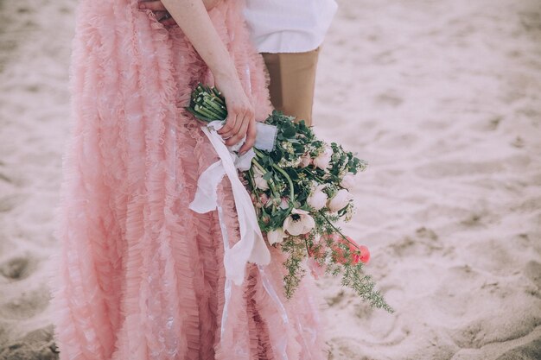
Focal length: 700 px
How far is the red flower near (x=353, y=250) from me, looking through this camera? 1.62 m
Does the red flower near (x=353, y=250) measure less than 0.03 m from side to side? no
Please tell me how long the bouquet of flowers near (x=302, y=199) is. 0.68 m
